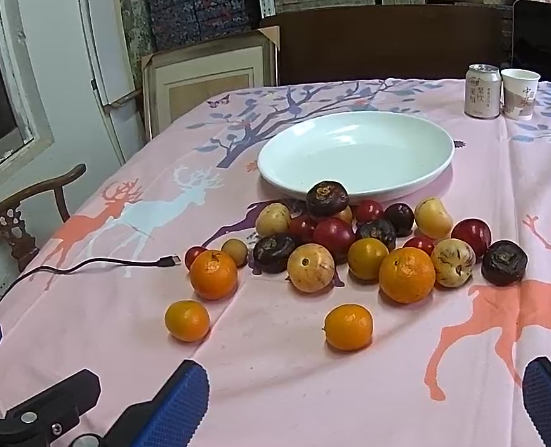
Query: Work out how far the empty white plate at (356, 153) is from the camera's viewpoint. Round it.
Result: About 54 cm.
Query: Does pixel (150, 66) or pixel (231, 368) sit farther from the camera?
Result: Pixel (150, 66).
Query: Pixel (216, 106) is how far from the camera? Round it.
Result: About 88 cm.
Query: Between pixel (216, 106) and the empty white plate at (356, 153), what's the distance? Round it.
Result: About 45 cm.
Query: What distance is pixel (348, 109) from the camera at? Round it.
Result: About 71 cm.
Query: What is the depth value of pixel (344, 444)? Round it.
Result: About 22 cm.
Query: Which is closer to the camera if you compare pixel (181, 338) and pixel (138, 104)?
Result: Pixel (181, 338).
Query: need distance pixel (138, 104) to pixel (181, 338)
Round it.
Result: About 165 cm.
